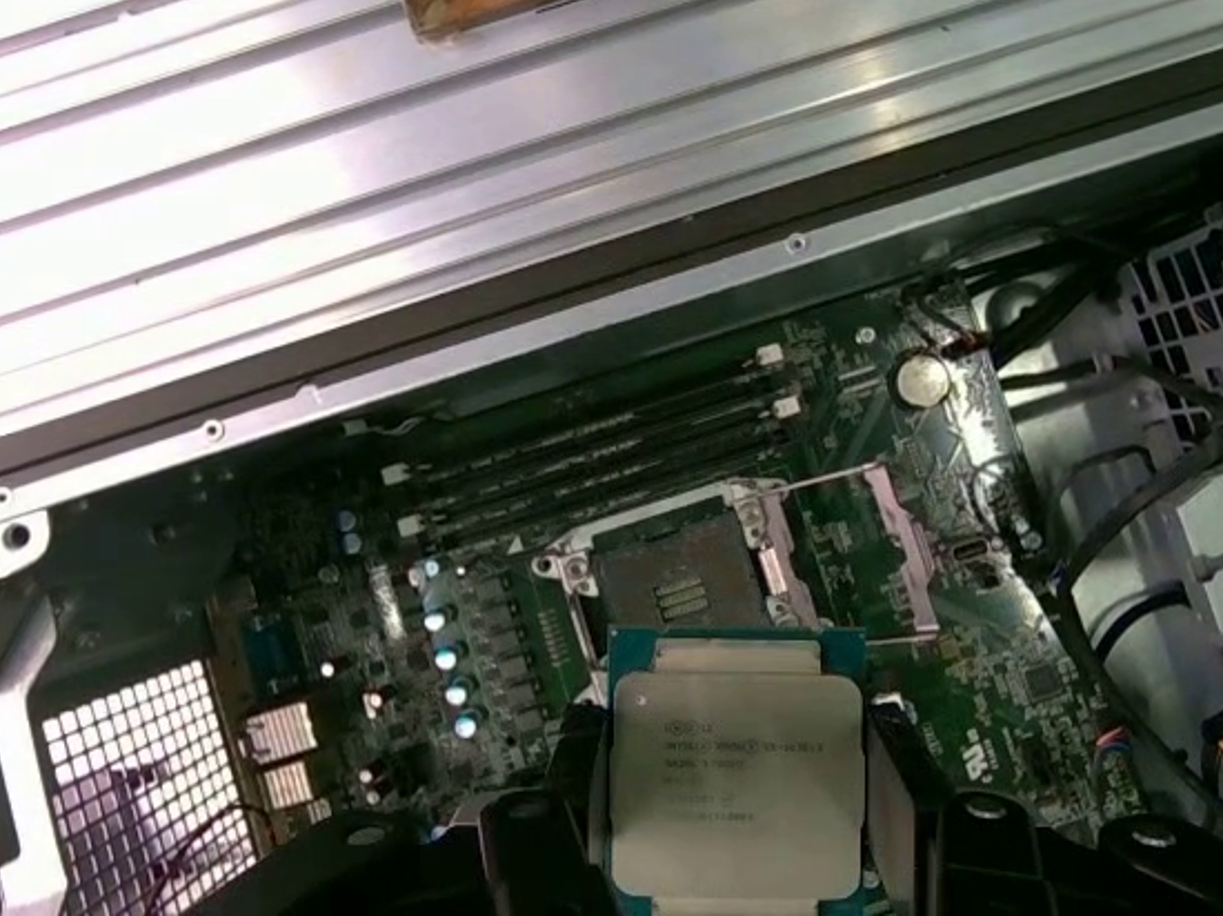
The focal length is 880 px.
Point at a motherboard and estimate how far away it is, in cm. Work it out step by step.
Position in the image: (812, 470)
Opposite edges: (239, 731), (1042, 551)
Size in the image = √((1042 - 239)² + (731 - 551)²) = 823 px
Actual size ≈ 30.2 cm
Depth = focal length · actual size / size in the image = 880 · 30.2 / 823 = 32.3 cm
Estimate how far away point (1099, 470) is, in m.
0.35
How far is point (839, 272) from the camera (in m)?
0.30
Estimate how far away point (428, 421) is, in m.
0.34
